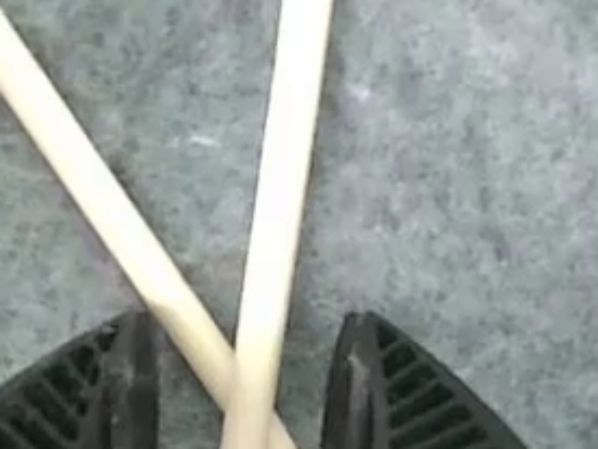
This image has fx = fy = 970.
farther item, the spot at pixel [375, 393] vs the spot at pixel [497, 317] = spot at pixel [497, 317]
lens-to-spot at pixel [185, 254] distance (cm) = 12.6
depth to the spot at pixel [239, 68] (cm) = 12.1
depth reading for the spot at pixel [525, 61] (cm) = 12.4
